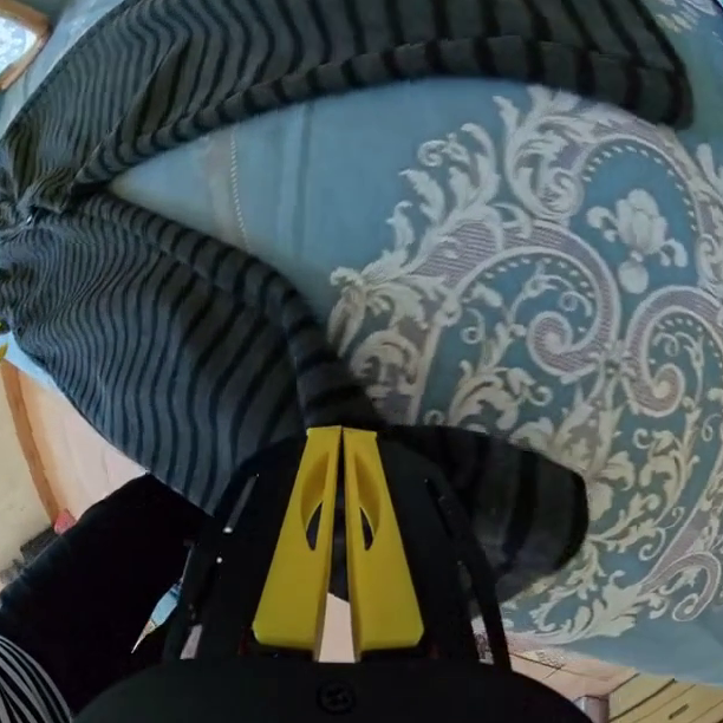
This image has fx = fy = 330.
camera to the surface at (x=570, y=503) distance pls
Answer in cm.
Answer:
around 14.0 cm
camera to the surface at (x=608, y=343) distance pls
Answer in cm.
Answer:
around 14.1 cm
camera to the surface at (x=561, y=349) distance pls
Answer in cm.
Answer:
around 15.2 cm
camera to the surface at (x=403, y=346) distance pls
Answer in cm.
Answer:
around 18.3 cm
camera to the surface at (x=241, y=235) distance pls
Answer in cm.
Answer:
around 20.9 cm
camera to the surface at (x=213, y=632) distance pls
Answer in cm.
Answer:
around 4.5 cm
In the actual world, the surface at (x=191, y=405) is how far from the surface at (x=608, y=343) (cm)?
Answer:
around 25.2 cm
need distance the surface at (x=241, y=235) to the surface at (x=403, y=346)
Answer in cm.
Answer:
around 13.0 cm
